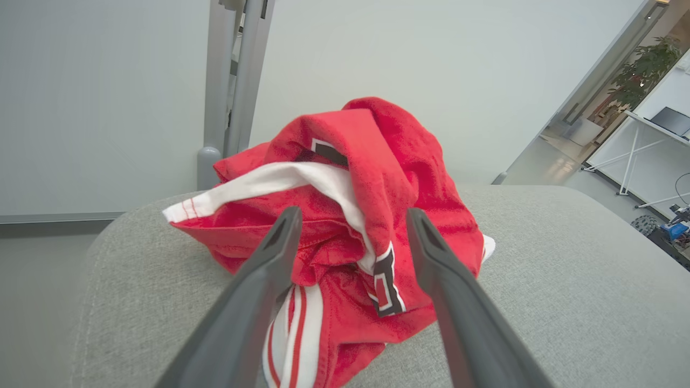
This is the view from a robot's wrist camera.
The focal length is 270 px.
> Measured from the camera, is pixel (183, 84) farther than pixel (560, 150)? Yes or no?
no
